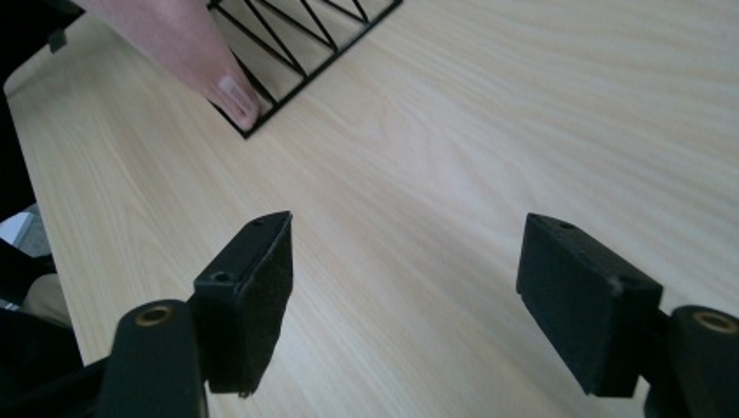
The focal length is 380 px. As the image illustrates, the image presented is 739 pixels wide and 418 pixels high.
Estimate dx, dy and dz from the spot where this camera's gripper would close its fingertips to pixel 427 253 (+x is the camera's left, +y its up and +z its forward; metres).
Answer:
(-0.022, -0.014, 0.082)

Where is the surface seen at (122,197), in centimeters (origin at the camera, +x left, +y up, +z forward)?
(19.3, 1.0, 29.6)

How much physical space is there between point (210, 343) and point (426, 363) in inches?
4.90

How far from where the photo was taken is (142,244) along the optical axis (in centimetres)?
26.6

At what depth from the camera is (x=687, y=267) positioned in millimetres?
157

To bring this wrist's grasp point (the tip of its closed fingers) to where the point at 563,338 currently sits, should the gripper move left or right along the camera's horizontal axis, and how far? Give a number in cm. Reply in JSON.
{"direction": "right", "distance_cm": 3.3}

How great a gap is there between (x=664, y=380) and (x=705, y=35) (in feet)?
0.719

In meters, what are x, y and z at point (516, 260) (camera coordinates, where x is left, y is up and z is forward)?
(-0.071, -0.024, 0.179)

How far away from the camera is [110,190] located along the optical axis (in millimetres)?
304

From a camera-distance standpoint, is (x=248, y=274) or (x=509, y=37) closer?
(x=248, y=274)

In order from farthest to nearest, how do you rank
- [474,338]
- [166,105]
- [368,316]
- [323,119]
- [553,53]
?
[166,105] > [323,119] > [553,53] > [368,316] > [474,338]

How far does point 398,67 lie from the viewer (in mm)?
259

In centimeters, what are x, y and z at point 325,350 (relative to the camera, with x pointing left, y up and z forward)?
(2.2, -7.1, 19.0)

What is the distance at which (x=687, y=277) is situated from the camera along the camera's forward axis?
15.5cm

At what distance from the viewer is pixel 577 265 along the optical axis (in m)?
0.077

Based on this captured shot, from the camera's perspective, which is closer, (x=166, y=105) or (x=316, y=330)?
(x=316, y=330)

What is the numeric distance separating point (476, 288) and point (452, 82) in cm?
13.1

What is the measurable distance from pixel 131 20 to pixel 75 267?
188mm

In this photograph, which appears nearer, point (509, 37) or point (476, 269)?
point (476, 269)

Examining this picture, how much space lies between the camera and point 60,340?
0.365 meters

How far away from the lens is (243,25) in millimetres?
343

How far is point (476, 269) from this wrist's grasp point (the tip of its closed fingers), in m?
0.085

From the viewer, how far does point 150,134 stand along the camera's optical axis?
31.9cm

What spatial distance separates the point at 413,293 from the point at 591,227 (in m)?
0.089

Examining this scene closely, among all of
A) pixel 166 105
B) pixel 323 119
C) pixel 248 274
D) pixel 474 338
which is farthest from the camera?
pixel 166 105

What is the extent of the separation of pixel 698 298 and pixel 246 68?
1.060 feet

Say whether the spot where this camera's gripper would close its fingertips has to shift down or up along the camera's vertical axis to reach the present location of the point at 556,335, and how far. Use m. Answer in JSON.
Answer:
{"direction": "down", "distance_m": 0.020}
